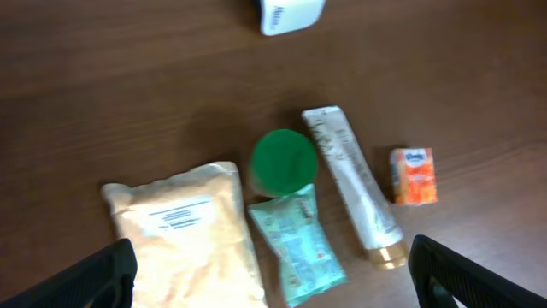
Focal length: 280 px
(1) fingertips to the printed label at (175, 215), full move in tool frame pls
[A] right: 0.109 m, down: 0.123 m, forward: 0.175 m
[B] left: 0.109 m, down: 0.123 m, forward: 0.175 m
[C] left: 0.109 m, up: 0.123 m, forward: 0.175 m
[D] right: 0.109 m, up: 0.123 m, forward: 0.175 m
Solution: [B] left: 0.109 m, down: 0.123 m, forward: 0.175 m
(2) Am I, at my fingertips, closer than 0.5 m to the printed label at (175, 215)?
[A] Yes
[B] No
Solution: [A] Yes
